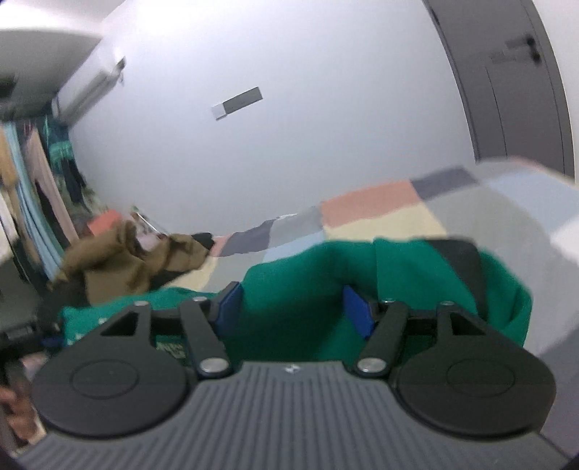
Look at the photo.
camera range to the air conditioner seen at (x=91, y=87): 5.3 ft
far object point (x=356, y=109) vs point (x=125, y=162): point (x=125, y=162)
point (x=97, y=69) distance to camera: 5.0 ft
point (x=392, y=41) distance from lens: 4.7 ft
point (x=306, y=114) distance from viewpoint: 5.5 ft
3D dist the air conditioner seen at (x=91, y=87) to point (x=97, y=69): 0.6 ft
